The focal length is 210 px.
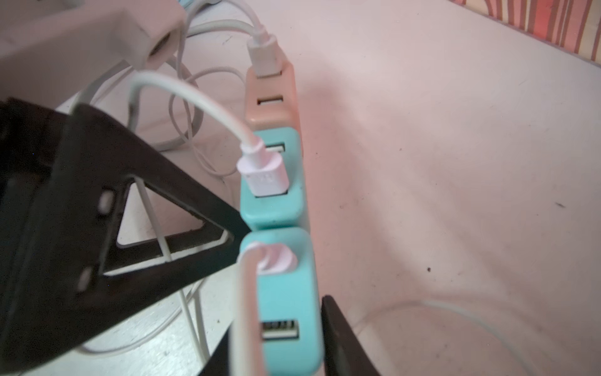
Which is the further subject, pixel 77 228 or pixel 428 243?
pixel 428 243

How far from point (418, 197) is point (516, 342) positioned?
83 millimetres

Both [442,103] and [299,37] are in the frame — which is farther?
[299,37]

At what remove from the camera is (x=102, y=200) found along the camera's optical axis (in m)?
0.069

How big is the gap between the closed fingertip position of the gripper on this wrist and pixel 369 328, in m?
0.056

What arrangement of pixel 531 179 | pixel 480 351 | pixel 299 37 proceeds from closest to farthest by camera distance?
pixel 480 351
pixel 531 179
pixel 299 37

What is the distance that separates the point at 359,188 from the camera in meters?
0.154

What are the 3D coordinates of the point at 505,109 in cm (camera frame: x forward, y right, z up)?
(16.6, 17.1, 5.7)

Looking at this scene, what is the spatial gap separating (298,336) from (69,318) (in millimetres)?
69

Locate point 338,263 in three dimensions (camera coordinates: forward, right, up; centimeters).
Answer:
(13.5, 3.1, -4.5)

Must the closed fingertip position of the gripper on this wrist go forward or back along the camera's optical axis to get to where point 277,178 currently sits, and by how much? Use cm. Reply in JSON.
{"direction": "back", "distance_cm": 1.9}

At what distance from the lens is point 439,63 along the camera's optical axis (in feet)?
0.639

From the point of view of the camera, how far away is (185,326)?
0.132 meters

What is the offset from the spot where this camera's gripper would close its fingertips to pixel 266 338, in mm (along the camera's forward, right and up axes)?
(-33, -8, 9)

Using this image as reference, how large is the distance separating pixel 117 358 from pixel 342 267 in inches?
5.87

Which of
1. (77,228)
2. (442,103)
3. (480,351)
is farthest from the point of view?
(442,103)

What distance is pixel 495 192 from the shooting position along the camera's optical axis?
5.54 inches

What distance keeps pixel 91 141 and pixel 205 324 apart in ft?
0.373

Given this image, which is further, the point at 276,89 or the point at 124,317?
the point at 276,89

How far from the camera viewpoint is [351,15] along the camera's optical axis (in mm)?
242

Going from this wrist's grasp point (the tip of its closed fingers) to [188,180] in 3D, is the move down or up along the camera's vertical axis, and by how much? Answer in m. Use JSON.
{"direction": "up", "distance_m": 0.054}

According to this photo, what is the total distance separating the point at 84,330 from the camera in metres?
0.067

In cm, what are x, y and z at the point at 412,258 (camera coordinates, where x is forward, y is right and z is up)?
(13.1, 7.6, -4.1)

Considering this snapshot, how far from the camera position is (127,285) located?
7.7 cm

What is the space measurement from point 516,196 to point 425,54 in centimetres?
14.2

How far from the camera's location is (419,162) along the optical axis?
15.7 cm

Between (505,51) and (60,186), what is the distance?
0.314m
